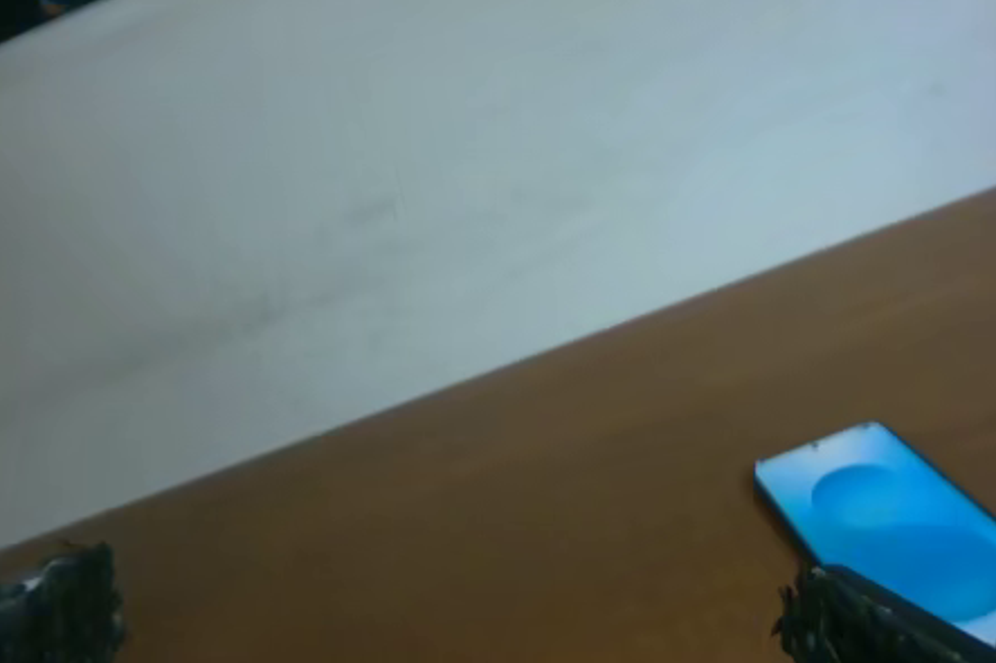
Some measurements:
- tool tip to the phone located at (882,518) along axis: 202mm
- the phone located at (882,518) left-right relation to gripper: right
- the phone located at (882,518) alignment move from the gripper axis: 197mm to the right, 156mm down
